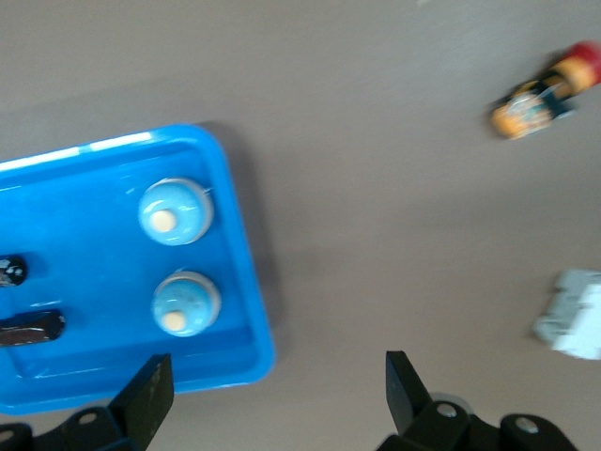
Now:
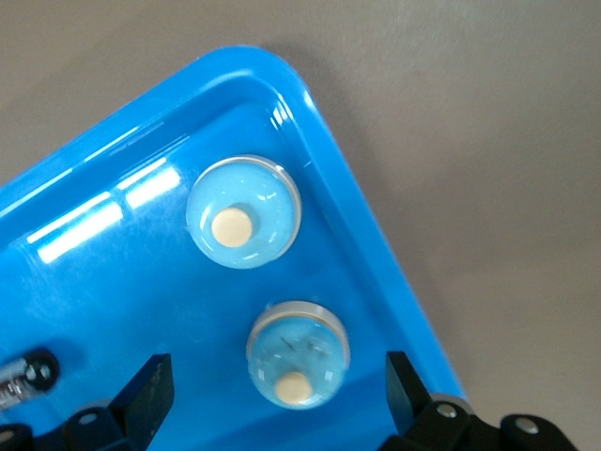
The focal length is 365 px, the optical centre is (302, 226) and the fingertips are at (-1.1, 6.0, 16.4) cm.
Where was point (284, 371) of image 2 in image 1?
[172, 310]
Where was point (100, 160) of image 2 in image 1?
[96, 157]
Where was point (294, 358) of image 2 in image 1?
[180, 303]
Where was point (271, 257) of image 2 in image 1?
[183, 242]
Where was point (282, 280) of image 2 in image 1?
[188, 257]
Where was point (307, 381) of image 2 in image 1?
[184, 320]
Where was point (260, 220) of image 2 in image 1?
[179, 221]
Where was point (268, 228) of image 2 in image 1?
[183, 226]
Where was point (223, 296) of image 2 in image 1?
[149, 256]
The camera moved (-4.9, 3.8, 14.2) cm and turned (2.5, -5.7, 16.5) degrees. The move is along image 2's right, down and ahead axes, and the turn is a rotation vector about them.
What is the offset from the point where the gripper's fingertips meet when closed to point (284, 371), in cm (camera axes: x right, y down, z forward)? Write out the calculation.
In image 1: (172, 310)
Lens distortion: small
With the camera's turn undone = (172, 310) rotated by (-2.5, 5.7, -16.5) degrees = (240, 352)
Disparity in x = 240 − 284 = -44 px
Pixels from centre = 240 − 302 = -62 px
Depth = (focal length × move right − pixels from centre × move ahead) / disparity = (365 × (-4.9) − (-62) × 14.2) / (-44) = (-1788.5 − (-880.4)) / (-44) = -908.1 / (-44) = 20.6 cm
Right of the camera = (x − centre x) × depth / focal length = (284 − 302) × 20.6 / 365 = -1.0 cm
Down from the camera = (y − centre y) × depth / focal length = (371 − 226) × 20.6 / 365 = 8.2 cm
From the fingertips = (right, down, depth) − fingertips = (-1.0, 8.2, 20.6) − (-1.1, 6.0, 16.4) = (0.1, 2.2, 4.2) cm
Is that point where the fingertips would close? no
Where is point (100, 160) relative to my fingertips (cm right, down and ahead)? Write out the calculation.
In image 1: (96, 157)
Lens distortion: small
With the camera's turn undone = (96, 157) rotated by (-2.5, 5.7, -16.5) degrees = (134, 229)
Disparity in y = 229 − 160 = 69 px
Pixels from centre = 229 − 226 = 3 px
Depth = (focal length × move down − pixels from centre × move ahead) / disparity = (365 × 3.8 − 3 × 14.2) / 69 = (1387 − 42.6) / 69 = 1344.4 / 69 = 19.5 cm
Right of the camera ≈ -10.9 cm
Down from the camera ≈ -3.6 cm
From the fingertips = (right, down, depth) − fingertips = (-10.9, -3.6, 19.5) − (-1.1, 6.0, 16.4) = (-9.8, -9.6, 3.1) cm
Is that point where the fingertips would close? no
